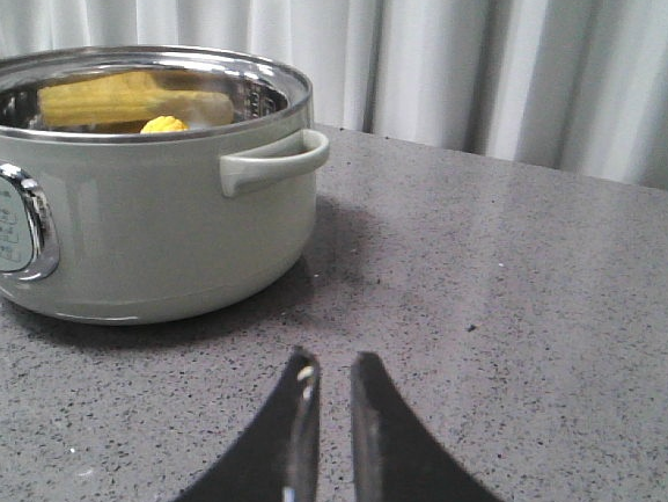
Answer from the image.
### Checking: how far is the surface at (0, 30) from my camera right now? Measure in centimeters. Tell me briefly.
Its depth is about 93.2 centimetres.

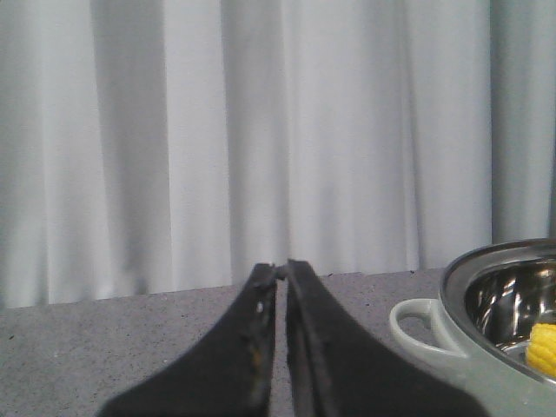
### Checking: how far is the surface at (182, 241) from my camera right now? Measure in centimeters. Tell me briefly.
Its depth is about 64.7 centimetres.

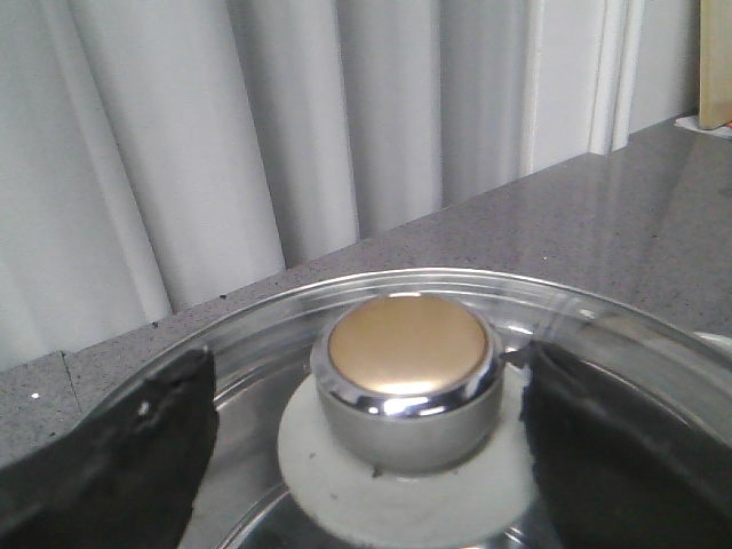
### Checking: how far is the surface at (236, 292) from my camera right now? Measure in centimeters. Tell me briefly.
Its depth is about 52.1 centimetres.

